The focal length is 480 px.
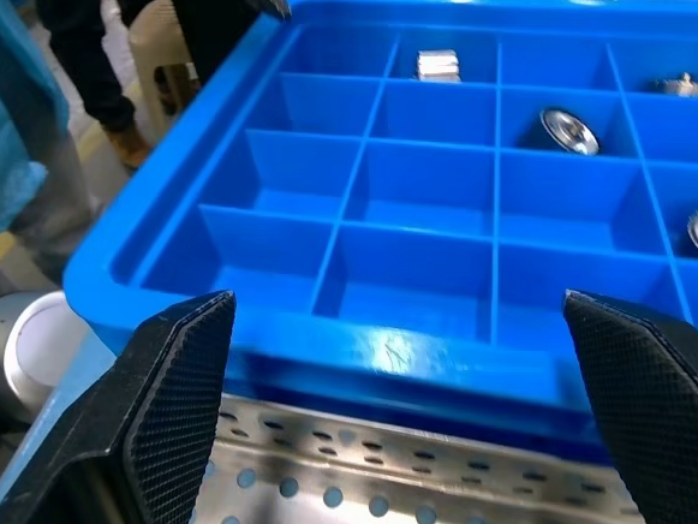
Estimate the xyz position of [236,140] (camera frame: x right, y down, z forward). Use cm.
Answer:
(-4.7, -5.1, 19.4)

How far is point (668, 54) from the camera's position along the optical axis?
0.223 m

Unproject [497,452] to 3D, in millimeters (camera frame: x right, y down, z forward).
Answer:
(37, 48, 117)

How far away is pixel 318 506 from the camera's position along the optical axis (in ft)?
0.484

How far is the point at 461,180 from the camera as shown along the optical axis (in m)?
0.195

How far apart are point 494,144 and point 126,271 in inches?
5.91

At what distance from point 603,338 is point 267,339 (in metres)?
0.073

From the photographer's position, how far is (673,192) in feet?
0.578

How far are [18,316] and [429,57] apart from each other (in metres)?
0.296

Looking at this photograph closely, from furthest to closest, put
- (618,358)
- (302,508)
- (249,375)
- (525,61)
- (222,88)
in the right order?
(525,61), (222,88), (302,508), (249,375), (618,358)

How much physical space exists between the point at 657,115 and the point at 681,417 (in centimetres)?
18.2

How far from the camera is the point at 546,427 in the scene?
110mm

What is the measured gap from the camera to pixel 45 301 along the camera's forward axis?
1.013 feet

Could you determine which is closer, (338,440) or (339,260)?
(338,440)

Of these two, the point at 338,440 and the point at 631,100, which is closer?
the point at 338,440

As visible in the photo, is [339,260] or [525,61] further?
[525,61]

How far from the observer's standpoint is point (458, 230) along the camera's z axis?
0.647 ft

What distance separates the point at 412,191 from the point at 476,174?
2.7cm

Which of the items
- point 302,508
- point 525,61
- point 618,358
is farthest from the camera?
point 525,61

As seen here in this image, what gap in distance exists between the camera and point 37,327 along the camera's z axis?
29.6 centimetres

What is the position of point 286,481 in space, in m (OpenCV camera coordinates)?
(-0.020, 0.072, 0.152)

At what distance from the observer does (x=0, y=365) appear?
277mm
